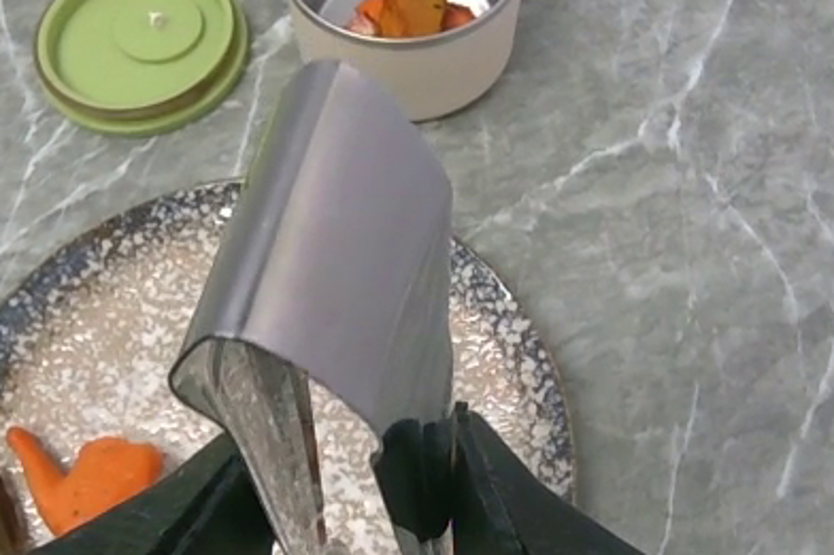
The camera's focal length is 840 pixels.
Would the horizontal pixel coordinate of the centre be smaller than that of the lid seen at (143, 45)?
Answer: no
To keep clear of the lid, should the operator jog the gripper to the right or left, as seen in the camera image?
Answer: right
